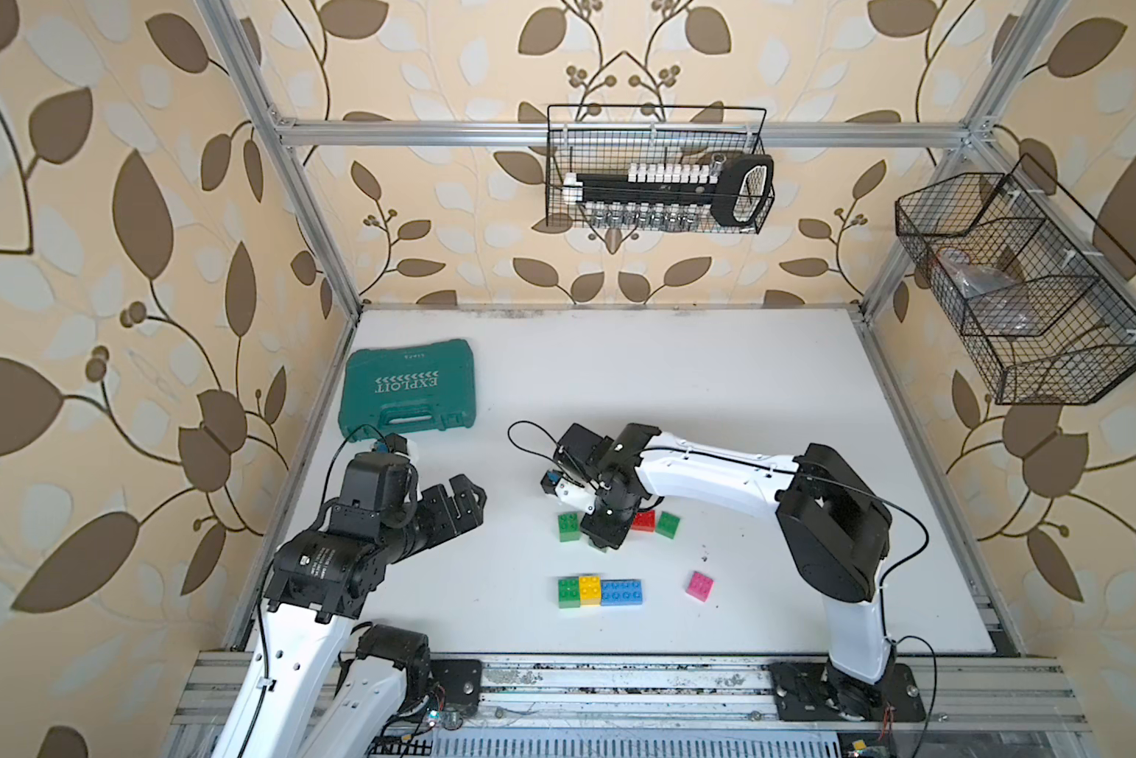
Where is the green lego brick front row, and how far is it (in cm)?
(568, 589), 81.4 cm
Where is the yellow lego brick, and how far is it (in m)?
(590, 585), 0.816 m
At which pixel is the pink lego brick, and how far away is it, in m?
(699, 586), 0.830 m
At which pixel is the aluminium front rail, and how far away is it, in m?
(516, 693), 0.771 m
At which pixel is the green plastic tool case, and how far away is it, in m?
(431, 387), 1.032 m
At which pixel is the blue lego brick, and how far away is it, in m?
(612, 591), 0.830 m
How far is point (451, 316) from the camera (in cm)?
122.6
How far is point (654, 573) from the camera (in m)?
0.864
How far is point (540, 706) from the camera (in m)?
0.744
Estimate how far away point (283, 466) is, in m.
1.010
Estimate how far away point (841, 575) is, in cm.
49.2
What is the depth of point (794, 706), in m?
0.741
